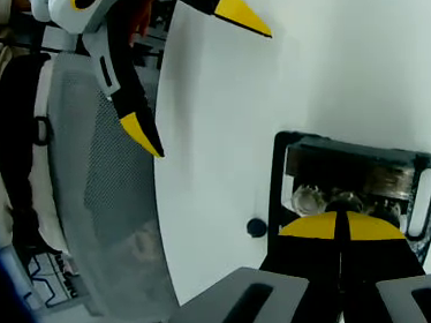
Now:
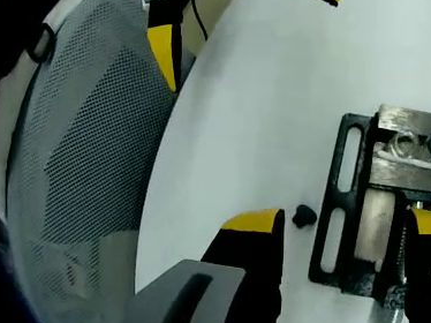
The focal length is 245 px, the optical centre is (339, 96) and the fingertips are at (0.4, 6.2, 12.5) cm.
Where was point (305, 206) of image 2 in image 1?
[259, 220]
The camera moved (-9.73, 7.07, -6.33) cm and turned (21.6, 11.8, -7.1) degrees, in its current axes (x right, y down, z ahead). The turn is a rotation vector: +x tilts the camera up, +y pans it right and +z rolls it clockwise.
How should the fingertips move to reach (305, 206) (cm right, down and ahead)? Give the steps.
Same point in image 1: (259, 220)
Lens distortion: too large to triangulate
Depth by eye ~ 18.3 cm
Right of the camera ~ -2.7 cm
Down from the camera ~ 9.0 cm
From the fingertips = (right, down, depth) - fingertips = (-2.7, 9.0, 18.3) - (0.4, 6.2, 12.5) = (-3.1, 2.8, 5.8) cm
Is that point where the fingertips would close? no
